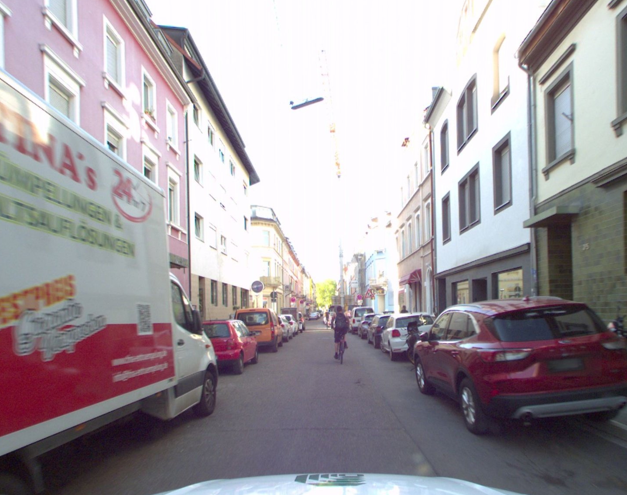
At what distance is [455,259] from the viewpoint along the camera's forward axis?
732 inches

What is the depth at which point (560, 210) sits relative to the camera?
9532 millimetres

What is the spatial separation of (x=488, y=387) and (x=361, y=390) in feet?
12.7

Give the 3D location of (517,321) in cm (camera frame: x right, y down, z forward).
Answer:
(226, 82, 454)

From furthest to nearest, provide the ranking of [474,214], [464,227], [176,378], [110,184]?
1. [464,227]
2. [474,214]
3. [176,378]
4. [110,184]

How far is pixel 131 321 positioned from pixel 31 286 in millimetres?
1375

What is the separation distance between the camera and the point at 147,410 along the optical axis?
522 cm

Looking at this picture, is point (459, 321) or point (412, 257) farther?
point (412, 257)

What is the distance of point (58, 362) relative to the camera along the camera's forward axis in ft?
9.61

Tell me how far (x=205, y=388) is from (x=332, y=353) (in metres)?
9.68

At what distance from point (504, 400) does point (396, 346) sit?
27.9 feet

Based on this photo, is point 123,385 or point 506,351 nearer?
point 123,385

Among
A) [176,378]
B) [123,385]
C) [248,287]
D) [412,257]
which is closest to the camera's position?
[123,385]

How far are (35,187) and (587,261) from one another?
9.93 m

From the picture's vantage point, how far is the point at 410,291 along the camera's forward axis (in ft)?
94.9

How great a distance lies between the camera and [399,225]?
33017mm

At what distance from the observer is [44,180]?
3146 mm

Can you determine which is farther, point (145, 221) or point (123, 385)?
point (145, 221)

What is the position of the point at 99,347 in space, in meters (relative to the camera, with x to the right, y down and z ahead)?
(-1.76, 0.82, 3.45)

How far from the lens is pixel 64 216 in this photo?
328cm

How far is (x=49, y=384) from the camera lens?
279 cm

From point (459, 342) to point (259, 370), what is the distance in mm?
7255

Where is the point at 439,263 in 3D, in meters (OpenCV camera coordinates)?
(6.39, 0.89, 21.34)
